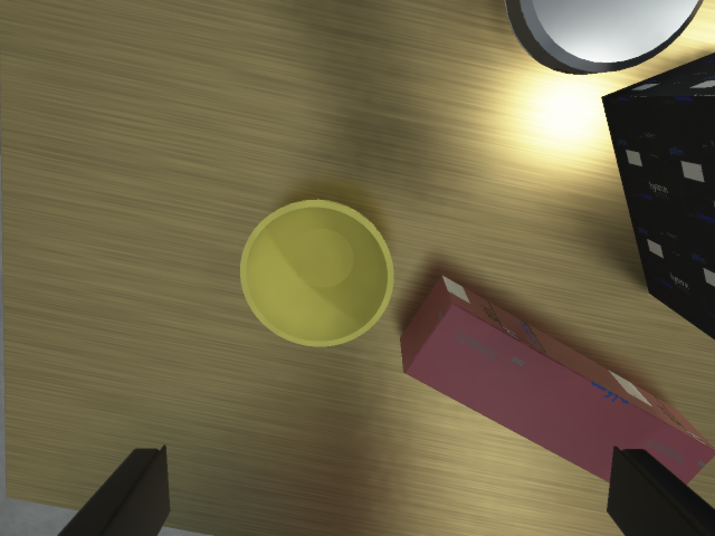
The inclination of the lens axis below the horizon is 72°.
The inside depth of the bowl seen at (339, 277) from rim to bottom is 3.3 cm.
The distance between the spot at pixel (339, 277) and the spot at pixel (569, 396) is 14.3 cm.
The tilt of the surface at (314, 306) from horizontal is 48°.
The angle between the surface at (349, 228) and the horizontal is 47°.
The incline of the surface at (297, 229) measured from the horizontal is 43°.
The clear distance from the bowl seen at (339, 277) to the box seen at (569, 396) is 2.6 cm.
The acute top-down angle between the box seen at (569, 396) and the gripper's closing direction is 29°.
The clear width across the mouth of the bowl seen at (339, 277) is 7.5 cm.
